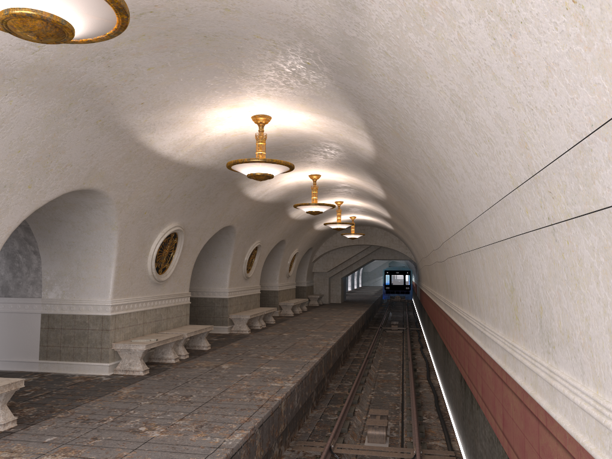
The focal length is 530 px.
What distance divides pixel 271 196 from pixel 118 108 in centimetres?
749

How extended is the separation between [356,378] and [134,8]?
10023mm

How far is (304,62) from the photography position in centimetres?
529

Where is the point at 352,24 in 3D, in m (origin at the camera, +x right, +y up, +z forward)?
(0.33, 1.44, 3.72)

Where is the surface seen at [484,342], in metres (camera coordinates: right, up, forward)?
(1.76, -1.12, 5.22)

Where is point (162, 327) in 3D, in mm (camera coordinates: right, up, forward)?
(-2886, -1970, 10685)

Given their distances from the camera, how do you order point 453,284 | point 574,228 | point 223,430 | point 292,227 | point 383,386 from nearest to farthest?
point 574,228 → point 223,430 → point 453,284 → point 383,386 → point 292,227

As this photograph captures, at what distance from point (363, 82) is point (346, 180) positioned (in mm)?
8053

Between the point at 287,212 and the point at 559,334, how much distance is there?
13.9m

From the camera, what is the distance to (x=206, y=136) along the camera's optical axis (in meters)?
8.29

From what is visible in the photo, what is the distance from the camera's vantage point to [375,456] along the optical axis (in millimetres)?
8255

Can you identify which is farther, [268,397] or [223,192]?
[223,192]

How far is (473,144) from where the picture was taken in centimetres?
339

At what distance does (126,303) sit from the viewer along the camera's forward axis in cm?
925

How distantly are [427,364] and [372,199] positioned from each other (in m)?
5.09

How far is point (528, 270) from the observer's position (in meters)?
3.16

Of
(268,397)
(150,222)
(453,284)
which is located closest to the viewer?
(268,397)

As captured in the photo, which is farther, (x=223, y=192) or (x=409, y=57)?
(x=223, y=192)

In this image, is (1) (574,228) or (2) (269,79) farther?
(2) (269,79)

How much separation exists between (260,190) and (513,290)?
9.49 m

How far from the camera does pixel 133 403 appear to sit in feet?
22.6

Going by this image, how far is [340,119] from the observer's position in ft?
23.2

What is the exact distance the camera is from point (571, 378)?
100 inches
